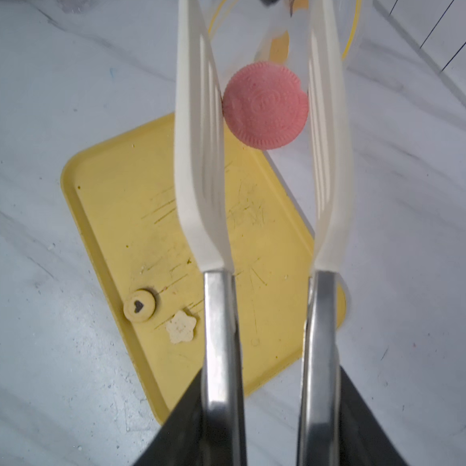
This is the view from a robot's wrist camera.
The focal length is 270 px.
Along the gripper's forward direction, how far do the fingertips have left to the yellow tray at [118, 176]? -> 9.6 inches from the fingertips.
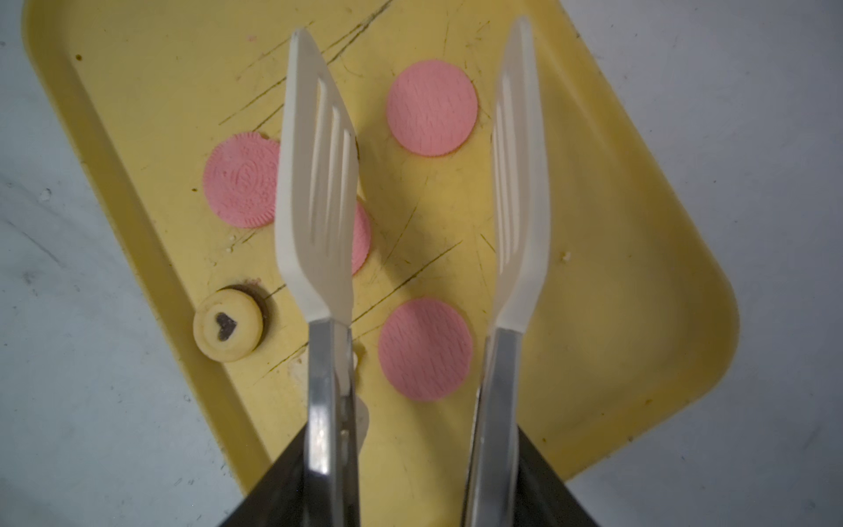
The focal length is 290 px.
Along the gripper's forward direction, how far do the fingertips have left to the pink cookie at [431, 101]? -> 3.7 inches from the fingertips.
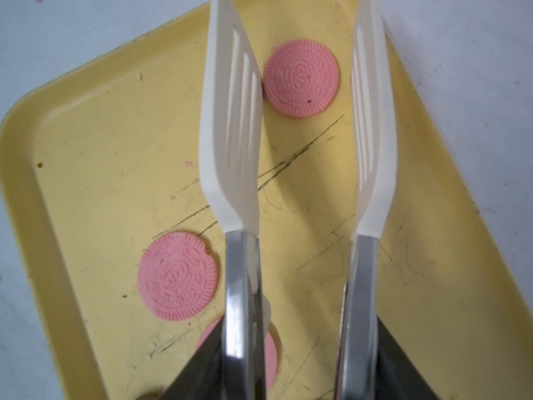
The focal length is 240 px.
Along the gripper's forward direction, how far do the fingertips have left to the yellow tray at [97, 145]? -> 2.9 inches from the fingertips.
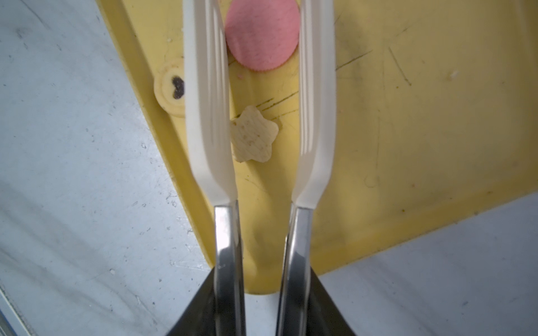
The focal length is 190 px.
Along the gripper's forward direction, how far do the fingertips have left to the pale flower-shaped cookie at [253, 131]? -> 1.8 inches from the fingertips.
